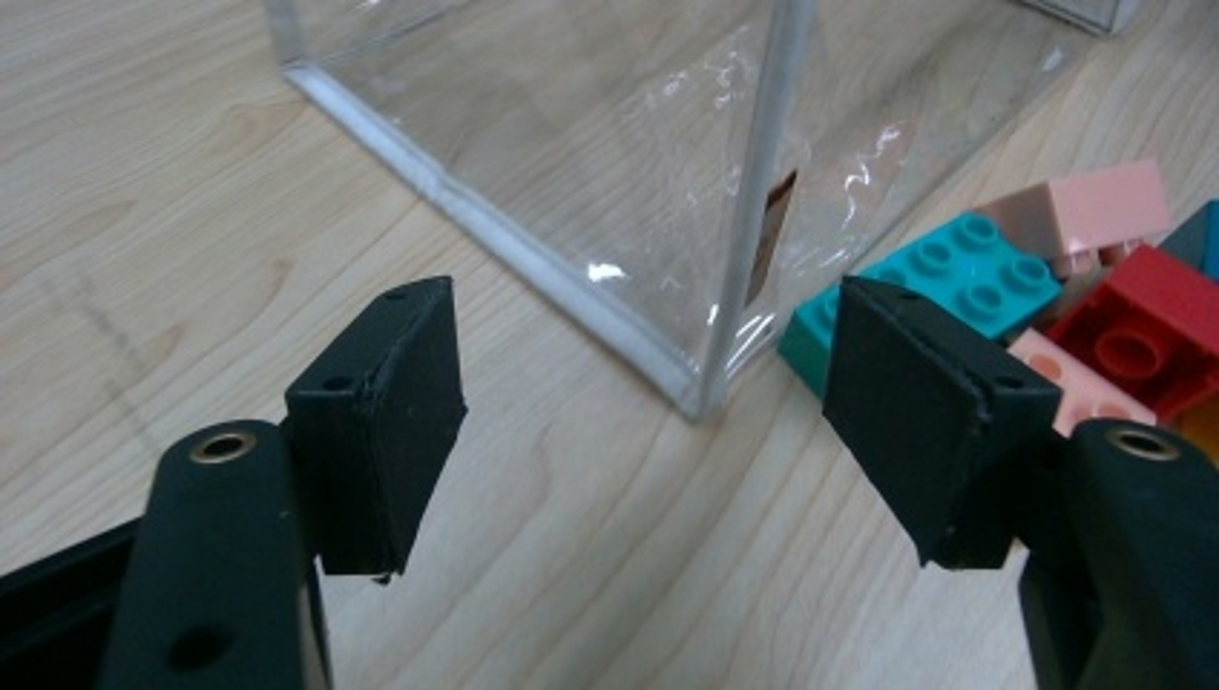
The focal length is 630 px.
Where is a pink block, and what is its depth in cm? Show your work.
Position in the image: (1085, 214)
Opposite edges: (1065, 180), (1090, 269)
Size in the image = sqrt((1090 - 1065)^2 + (269 - 180)^2) = 92 px
Actual size: about 2.4 cm
Depth = focal length * actual size / size in the image = 630 * 2.4 / 92 = 16.4 cm
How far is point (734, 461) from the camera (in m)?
0.152
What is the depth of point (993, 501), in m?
0.075
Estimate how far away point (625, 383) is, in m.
0.163
